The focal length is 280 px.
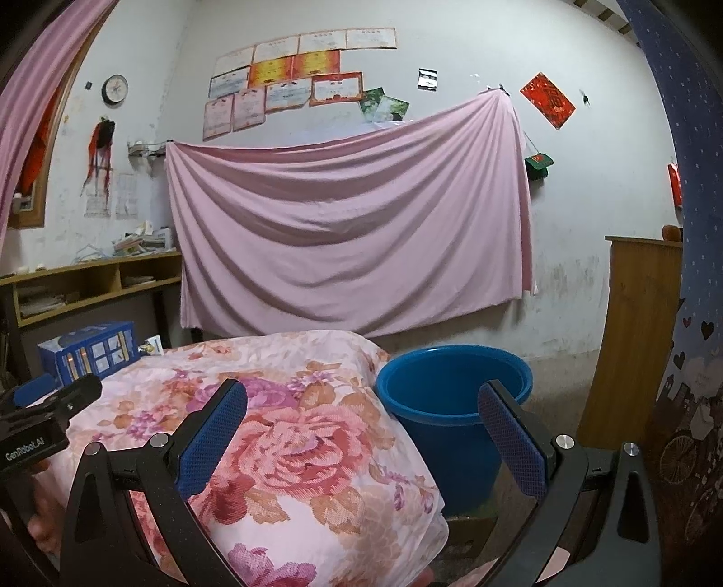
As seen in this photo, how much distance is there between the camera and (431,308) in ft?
4.045

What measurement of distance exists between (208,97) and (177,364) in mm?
1637

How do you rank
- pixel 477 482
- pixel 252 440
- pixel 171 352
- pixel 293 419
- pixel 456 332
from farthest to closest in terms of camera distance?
pixel 456 332 > pixel 171 352 > pixel 477 482 > pixel 293 419 > pixel 252 440

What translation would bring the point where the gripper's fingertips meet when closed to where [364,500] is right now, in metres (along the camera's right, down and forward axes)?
(0.003, 0.106, 0.032)

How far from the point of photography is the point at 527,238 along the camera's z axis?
44.03 inches

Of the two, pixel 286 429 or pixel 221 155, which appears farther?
pixel 221 155

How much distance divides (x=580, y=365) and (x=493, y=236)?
0.919 metres

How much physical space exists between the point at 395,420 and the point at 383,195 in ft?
3.458

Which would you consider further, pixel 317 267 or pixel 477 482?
pixel 317 267

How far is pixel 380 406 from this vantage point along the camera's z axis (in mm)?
331

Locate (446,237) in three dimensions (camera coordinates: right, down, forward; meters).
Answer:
(0.393, -0.284, 1.183)

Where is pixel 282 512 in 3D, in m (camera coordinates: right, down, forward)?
(-0.048, 0.134, 0.133)

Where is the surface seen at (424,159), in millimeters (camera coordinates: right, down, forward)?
(305, -660, 1148)

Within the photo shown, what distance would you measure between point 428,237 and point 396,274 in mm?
222

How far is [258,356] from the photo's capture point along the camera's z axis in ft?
1.547

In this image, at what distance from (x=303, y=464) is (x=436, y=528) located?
16.4 cm

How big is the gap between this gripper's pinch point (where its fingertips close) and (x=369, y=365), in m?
0.379

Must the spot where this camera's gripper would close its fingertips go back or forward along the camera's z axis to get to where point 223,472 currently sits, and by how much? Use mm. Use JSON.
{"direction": "forward", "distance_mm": 32}

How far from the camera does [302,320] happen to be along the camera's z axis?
1260mm

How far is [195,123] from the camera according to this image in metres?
1.179

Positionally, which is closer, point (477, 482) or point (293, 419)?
point (293, 419)

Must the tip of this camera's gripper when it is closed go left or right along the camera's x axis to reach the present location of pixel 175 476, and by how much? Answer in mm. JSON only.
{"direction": "left", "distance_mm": 51}

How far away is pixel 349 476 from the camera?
0.179 m

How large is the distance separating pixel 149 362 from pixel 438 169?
1.284 m

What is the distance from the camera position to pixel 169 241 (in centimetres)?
122.0

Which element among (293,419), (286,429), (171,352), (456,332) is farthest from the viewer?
(456,332)

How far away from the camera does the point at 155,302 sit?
4.471 ft
